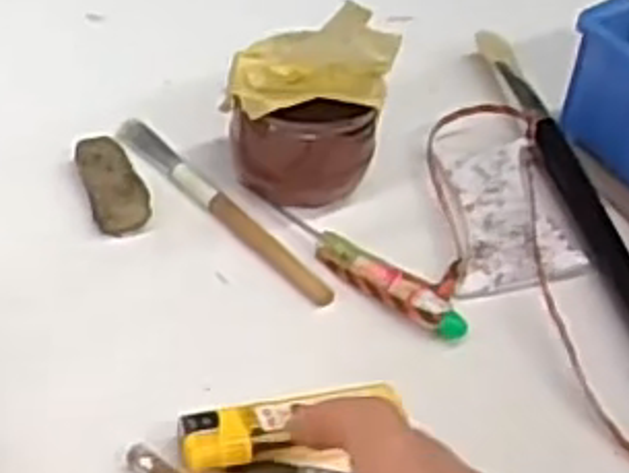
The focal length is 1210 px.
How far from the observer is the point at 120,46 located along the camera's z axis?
578 mm

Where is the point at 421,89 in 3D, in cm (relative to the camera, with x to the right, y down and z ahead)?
(5.3, -7.2, 59.6)

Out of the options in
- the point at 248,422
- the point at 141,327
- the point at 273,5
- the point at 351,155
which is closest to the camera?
the point at 248,422

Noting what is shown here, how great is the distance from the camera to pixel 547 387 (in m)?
0.45

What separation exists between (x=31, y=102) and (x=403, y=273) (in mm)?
191

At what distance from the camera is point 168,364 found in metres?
0.44

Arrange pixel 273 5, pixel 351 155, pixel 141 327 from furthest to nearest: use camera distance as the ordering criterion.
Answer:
pixel 273 5
pixel 351 155
pixel 141 327

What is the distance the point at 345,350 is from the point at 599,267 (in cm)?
11.8

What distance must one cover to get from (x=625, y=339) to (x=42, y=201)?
238mm

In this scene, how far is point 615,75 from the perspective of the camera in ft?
1.75

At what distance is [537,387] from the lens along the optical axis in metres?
0.45

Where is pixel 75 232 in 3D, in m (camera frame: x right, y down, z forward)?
(-0.096, -0.002, 0.480)

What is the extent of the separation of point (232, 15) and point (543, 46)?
159 millimetres

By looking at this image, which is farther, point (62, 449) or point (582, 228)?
point (582, 228)

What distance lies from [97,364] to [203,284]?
0.182 ft

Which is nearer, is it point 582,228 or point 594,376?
point 594,376

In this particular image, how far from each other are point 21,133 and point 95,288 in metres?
0.10

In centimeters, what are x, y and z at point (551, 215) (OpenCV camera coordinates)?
(10.0, -0.9, 50.8)

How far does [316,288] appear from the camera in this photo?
47.1 centimetres

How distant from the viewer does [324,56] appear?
0.47 meters

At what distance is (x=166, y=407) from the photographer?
1.389ft

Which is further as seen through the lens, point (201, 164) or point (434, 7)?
point (434, 7)

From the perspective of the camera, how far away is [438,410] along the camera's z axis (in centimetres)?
44.1
